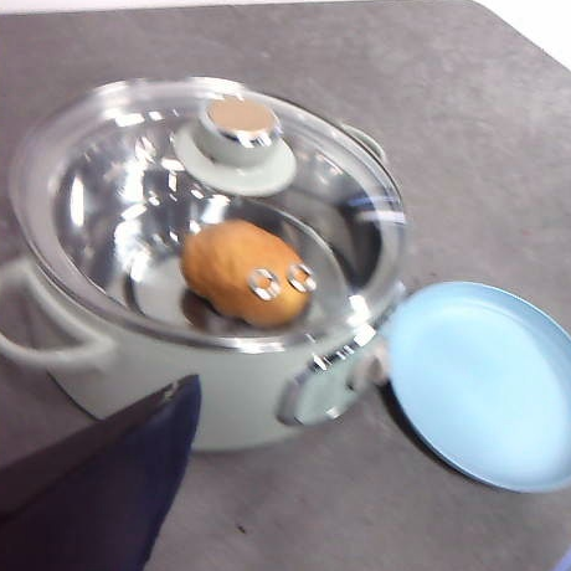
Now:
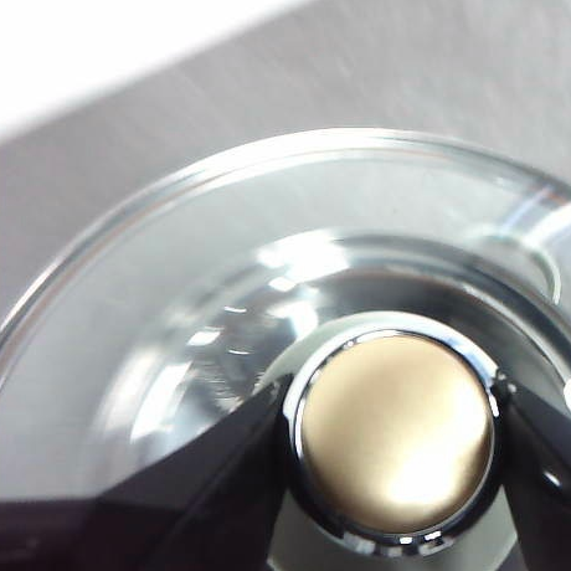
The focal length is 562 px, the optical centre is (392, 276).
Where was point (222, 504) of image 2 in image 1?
on the gripper
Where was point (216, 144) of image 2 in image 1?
[146, 70]
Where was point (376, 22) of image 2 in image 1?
[298, 35]
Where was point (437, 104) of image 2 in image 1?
[332, 96]
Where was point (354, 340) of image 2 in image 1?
moved
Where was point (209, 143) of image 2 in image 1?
[140, 68]
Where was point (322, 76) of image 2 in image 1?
[246, 54]
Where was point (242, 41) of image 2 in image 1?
[186, 15]
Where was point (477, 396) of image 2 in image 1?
moved
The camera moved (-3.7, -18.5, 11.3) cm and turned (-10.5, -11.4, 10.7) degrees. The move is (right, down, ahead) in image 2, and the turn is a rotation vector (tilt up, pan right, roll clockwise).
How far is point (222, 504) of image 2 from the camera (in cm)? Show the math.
Match in image 1: it moves with the camera, so can't triangulate
Depth ≈ 8.5 cm
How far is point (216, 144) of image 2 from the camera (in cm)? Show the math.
Match in image 1: (146, 70)
Lens distortion: small
Without the rotation = (146, 70) rotated by (10.5, 11.4, -10.7) degrees = (213, 5)
Parallax in y = 5 − 144 = -139 px
Pixels from centre = 5 − 276 = -271 px
Depth = (focal length × move down − pixels from centre × move ahead) / parallax = (562 × (-18.5) − (-271) × 11.3) / (-139) = (-10397 − (-3062.3)) / (-139) = -7334.7 / (-139) = 52.8 cm
